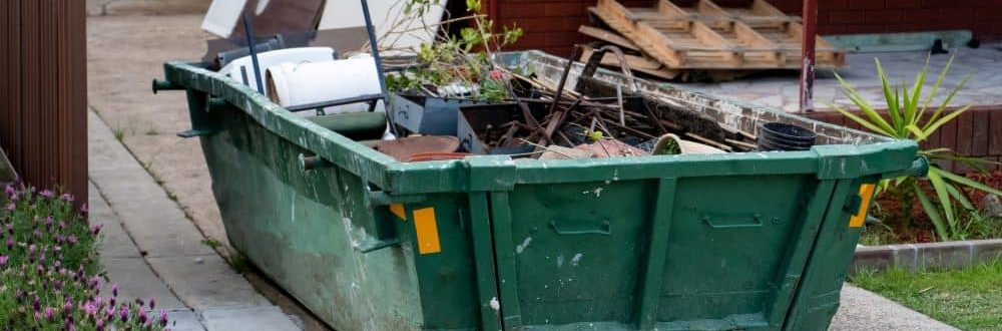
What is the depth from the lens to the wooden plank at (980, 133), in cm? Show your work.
Edge pixels: (981, 110), (981, 155)
Actual span across the view: about 27.1 cm
Span in the image = 155 - 110 = 45 px
Focal length: about 1410 px
Distance from the camera = focal length * actual span / span in the image = 1410 * 27.1 / 45 = 849.1 cm
